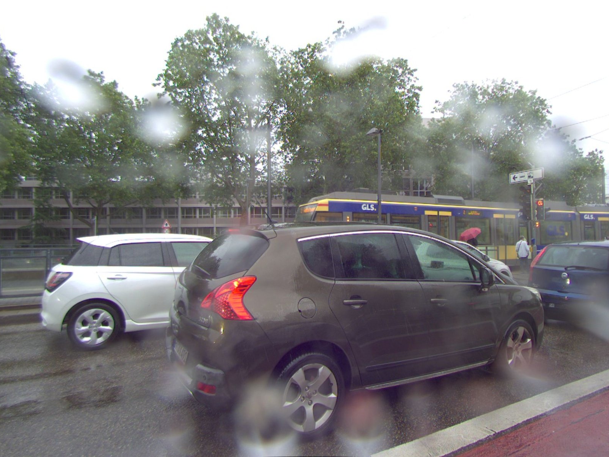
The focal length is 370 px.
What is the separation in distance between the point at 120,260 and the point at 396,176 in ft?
153

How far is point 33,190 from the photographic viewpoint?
5576 centimetres

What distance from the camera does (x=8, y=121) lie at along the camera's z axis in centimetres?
2729

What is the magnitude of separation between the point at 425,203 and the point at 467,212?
8.37ft

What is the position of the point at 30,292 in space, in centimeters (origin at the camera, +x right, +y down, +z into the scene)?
(-514, 116, 715)

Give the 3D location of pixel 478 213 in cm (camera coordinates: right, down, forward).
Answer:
(820, -66, 1747)

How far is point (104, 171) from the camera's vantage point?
45.8 meters

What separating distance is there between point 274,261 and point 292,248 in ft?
0.55

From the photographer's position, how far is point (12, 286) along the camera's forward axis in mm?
8432

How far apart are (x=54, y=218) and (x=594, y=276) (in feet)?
226

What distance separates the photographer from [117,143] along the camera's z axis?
47.6 metres

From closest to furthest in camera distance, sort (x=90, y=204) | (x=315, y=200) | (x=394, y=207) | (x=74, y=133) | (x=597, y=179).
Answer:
(x=315, y=200) < (x=394, y=207) < (x=74, y=133) < (x=90, y=204) < (x=597, y=179)

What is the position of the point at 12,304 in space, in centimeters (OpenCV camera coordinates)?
(-528, 133, 689)

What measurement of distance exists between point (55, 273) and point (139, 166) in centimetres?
4888

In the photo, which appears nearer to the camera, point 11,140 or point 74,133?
point 11,140

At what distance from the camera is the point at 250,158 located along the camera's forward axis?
3654cm

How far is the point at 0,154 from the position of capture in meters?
25.7

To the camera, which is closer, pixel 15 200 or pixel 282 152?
pixel 282 152

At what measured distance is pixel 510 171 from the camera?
54.0 ft

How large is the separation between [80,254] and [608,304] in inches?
301

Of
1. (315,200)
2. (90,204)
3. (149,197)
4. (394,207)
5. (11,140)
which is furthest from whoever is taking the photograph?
(90,204)

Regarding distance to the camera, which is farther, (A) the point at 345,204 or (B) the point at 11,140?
(B) the point at 11,140

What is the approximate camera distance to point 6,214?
207ft
